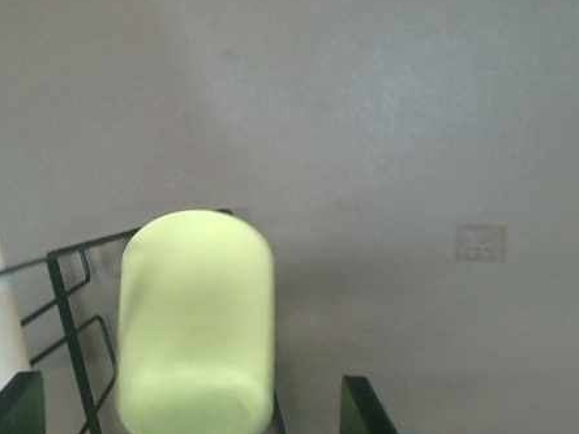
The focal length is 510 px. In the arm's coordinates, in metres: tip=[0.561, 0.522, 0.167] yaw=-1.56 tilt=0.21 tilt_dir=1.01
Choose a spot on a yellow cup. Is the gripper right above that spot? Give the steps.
Yellow cup: at (197, 332)
Going straight down, the gripper lands at: (203, 375)
Error right in the image ≈ -0.004 m
Error up in the image ≈ 0.012 m
Image right, in the arm's axes = (cos(yaw), sin(yaw)) = (cos(-1.56), sin(-1.56)) = (0.011, -1.000)
Image up, in the arm's axes = (-sin(yaw), cos(yaw)) = (1.000, 0.011)
Move = error right × image right + error up × image up = -0.004 × (0.011, -1.000) + 0.012 × (1.000, 0.011) = (0.012, 0.004) m
New position = tip + move = (0.561, 0.522) + (0.012, 0.004) = (0.573, 0.526) m
Distance to move = √(0.012² + 0.004²) = 0.013 m
Lined up (within 0.02 m)? 0.013 < 0.02, so yes
